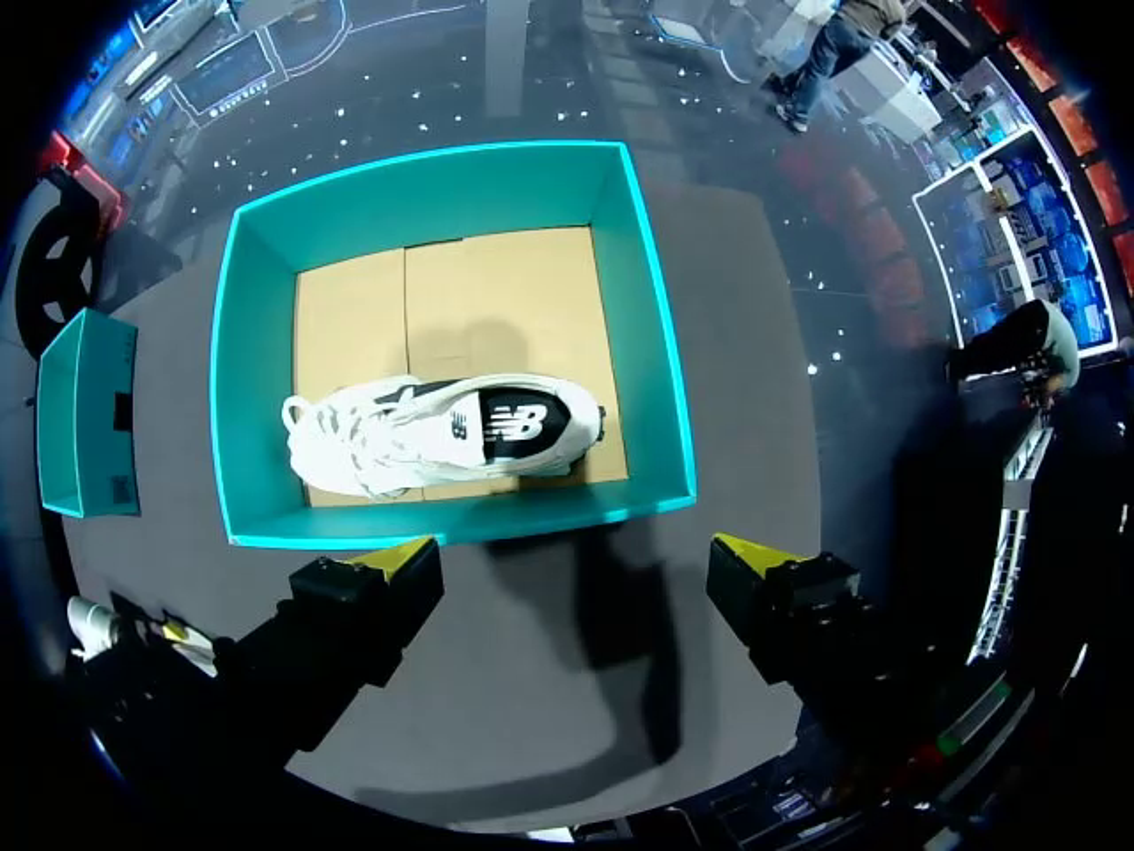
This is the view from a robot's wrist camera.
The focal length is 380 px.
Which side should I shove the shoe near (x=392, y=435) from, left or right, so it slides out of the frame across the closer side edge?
Right
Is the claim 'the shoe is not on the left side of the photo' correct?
No
